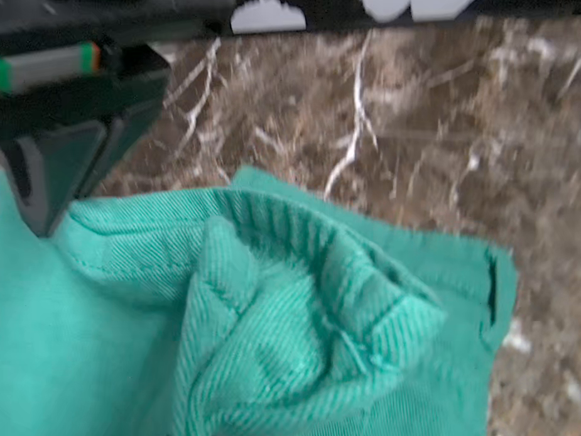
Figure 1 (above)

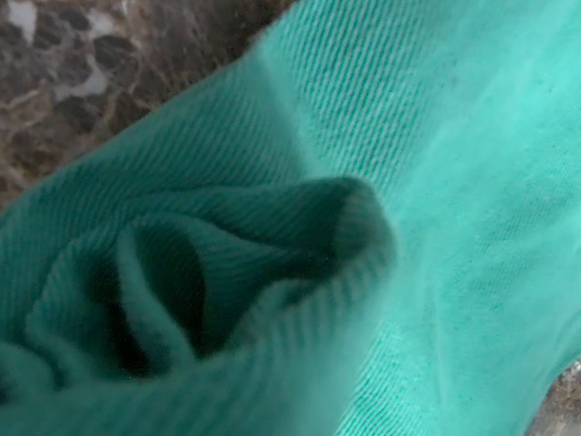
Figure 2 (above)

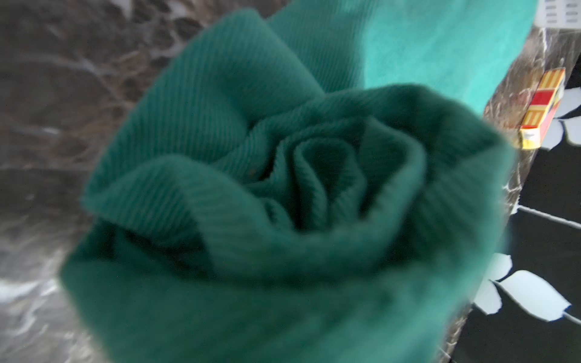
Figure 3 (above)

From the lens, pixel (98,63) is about 6.4cm away.
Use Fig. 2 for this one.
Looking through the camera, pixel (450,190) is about 15.0cm away.
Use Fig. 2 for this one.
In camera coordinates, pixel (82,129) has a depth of 8.8cm.
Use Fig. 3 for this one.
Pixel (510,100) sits 27.3cm from the camera.
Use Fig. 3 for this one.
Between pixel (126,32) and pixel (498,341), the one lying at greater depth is pixel (498,341).
